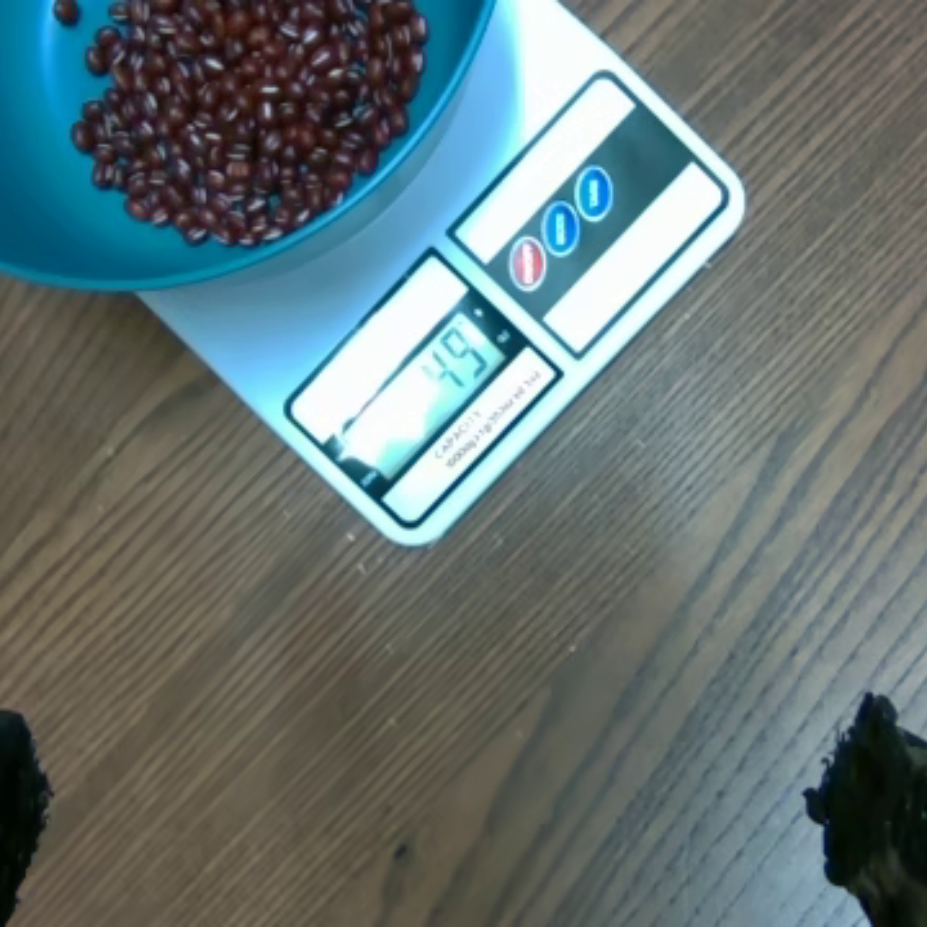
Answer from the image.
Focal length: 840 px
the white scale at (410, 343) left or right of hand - Left
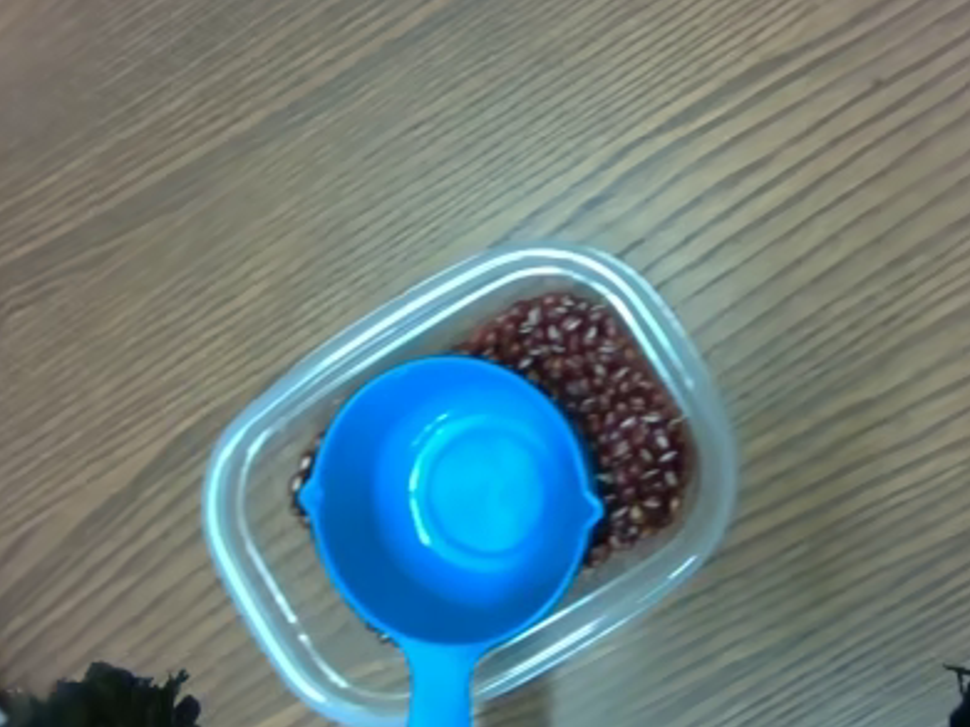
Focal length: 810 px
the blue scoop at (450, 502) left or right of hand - Left
